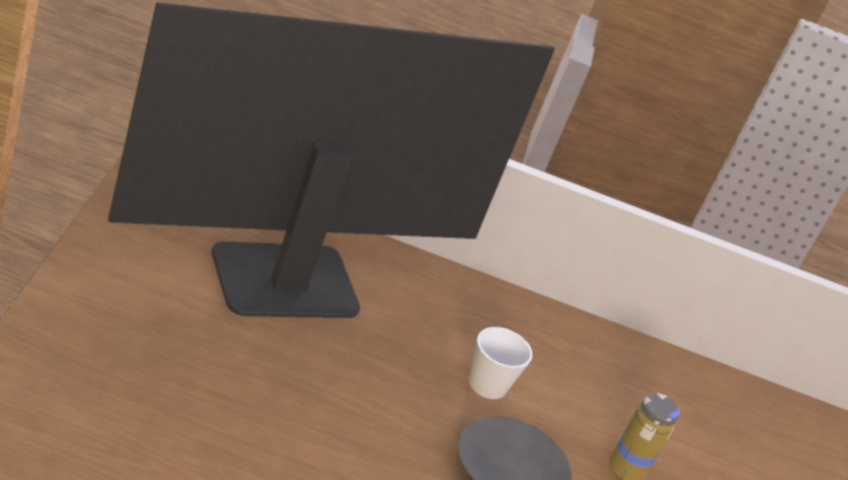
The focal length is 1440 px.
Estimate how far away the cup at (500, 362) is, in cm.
224.2
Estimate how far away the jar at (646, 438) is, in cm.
210.7
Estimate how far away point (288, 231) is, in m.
2.216
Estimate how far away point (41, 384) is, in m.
1.975
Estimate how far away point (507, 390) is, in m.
2.238
